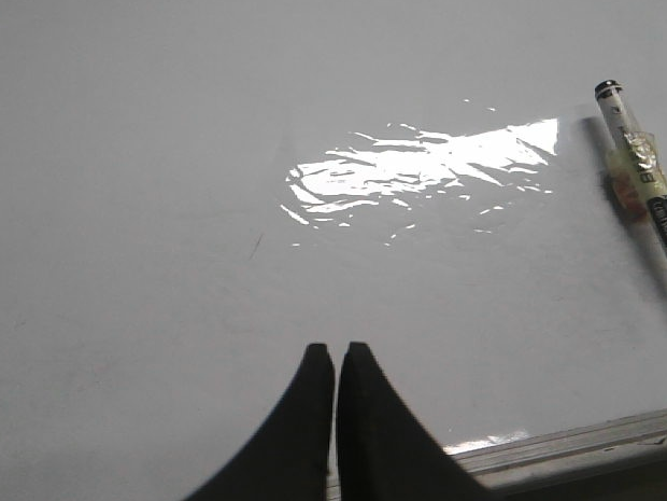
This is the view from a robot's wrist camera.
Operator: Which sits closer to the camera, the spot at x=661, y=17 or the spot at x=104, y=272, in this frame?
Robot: The spot at x=104, y=272.
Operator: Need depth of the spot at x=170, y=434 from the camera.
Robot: 254 mm.
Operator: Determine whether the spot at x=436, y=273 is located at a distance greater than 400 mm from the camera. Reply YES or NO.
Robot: NO.
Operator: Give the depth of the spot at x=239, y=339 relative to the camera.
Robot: 271 mm.
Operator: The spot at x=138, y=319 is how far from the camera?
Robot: 275 mm.
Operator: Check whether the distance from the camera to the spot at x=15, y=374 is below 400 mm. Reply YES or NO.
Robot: YES.
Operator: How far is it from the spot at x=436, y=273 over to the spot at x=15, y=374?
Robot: 217 mm.
